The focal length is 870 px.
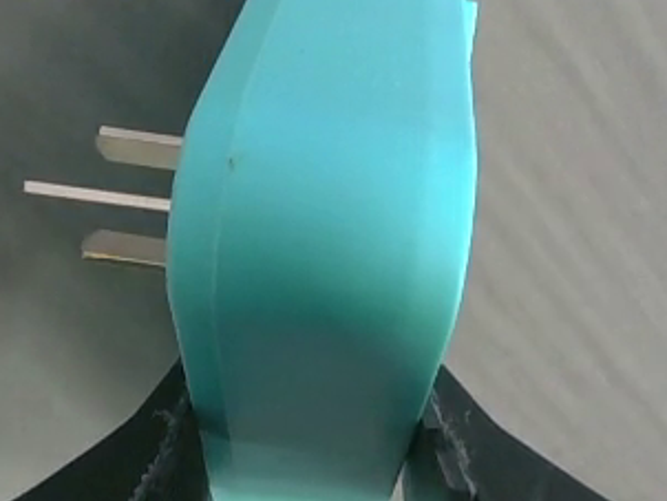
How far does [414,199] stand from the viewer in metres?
0.10

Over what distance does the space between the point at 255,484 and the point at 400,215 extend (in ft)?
0.19

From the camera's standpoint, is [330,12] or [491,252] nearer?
[330,12]

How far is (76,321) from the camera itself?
176 millimetres

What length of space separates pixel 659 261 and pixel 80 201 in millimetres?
213

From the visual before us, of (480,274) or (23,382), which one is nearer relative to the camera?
(23,382)

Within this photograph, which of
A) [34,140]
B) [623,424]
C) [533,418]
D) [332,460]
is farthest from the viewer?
[623,424]

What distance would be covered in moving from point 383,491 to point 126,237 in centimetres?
8.0

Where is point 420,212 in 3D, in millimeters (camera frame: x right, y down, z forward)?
(9, -4, 95)

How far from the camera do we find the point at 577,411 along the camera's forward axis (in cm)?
28.6

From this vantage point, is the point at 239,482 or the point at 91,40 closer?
the point at 239,482

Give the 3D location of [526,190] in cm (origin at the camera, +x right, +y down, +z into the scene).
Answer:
(5.7, -1.8, 25.8)

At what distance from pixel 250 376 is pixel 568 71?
0.19 m

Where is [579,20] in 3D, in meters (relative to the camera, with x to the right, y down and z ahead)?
(0.075, -0.070, 0.265)

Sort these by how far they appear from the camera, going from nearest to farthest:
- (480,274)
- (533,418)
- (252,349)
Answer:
1. (252,349)
2. (480,274)
3. (533,418)

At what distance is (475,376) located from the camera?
0.25 metres

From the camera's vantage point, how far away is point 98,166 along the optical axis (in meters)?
0.18

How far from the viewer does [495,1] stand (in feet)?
0.79

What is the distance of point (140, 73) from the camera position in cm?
17.9

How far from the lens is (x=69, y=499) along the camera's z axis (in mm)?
84

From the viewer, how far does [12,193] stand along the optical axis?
16.6 cm

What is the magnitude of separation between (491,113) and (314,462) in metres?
0.15

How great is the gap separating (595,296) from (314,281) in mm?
209
